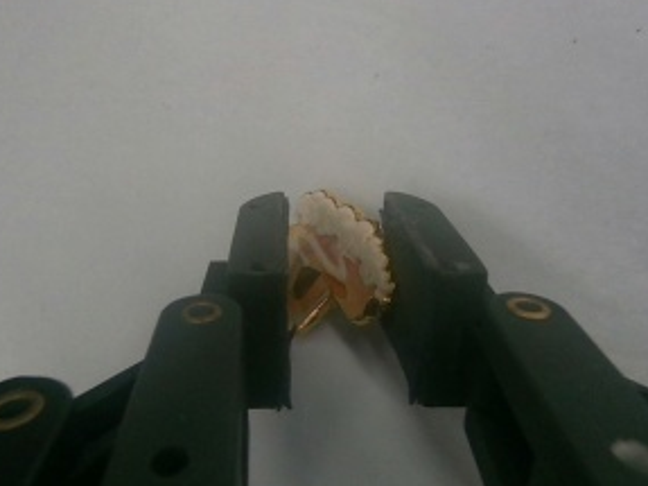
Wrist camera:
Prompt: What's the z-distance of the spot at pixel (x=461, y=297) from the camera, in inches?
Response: 3.0 in

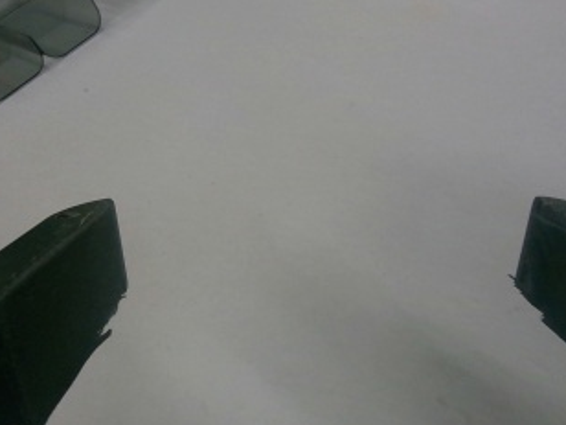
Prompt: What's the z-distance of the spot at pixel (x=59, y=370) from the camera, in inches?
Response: 2.7 in

